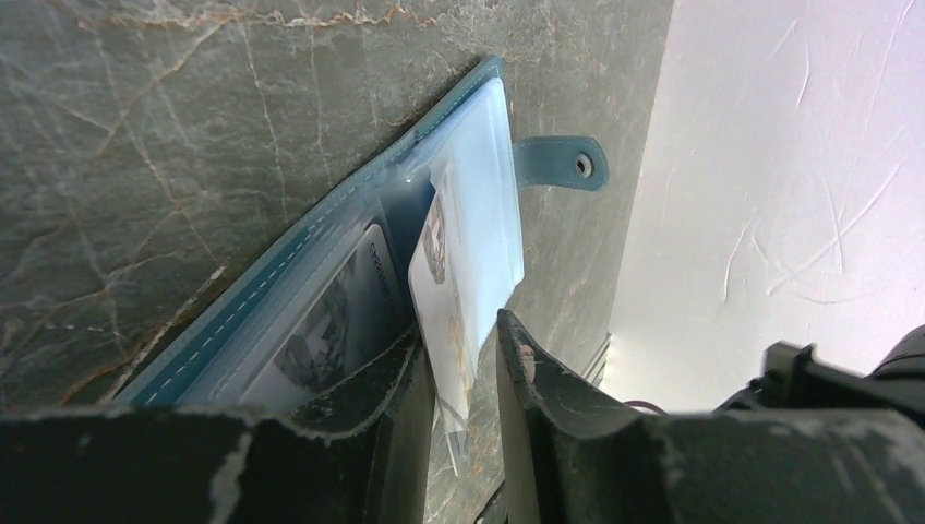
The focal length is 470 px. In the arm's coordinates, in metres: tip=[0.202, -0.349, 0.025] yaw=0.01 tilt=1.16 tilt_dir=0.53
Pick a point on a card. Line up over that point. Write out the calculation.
Card: pixel (351, 324)
Spot straight below the gripper: (459, 321)
Offset right in the picture ~ -0.043 m
Offset up in the picture ~ 0.020 m
Picture right, in the arm's axes = (cos(yaw), sin(yaw)) = (cos(0.01), sin(0.01)) = (1.000, 0.010)
Picture up, in the arm's axes = (-sin(yaw), cos(yaw)) = (-0.010, 1.000)
Move = offset right * picture right + offset up * picture up = -0.043 * (1.000, 0.010) + 0.020 * (-0.010, 1.000) = (-0.043, 0.020) m
Goal = tip + move = (0.202, -0.349) + (-0.043, 0.020) = (0.159, -0.329) m
Length of the move = sqrt((-0.043)**2 + 0.020**2) = 0.047 m
Lined up already (within 0.02 m)? 0.047 >= 0.02, so no
